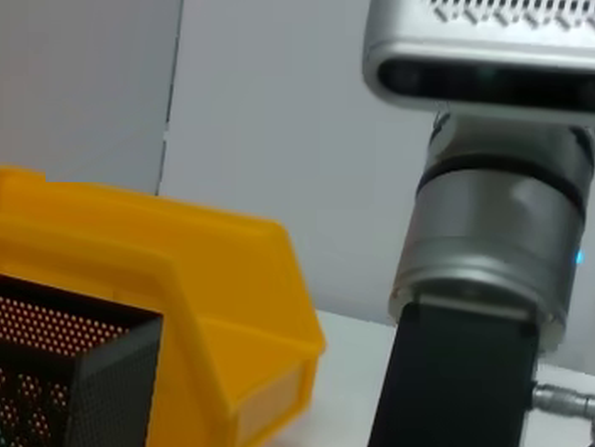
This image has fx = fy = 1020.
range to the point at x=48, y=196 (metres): 0.589
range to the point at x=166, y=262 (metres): 0.424
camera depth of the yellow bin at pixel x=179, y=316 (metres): 0.426
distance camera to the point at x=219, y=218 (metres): 0.559
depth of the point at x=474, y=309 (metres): 0.270
